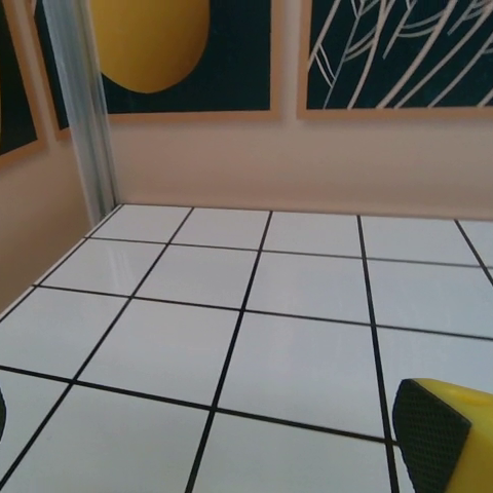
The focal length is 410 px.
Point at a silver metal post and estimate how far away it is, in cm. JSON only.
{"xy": [86, 103], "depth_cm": 50.9}
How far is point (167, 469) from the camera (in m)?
0.218
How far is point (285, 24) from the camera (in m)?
0.431
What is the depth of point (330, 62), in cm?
43.6
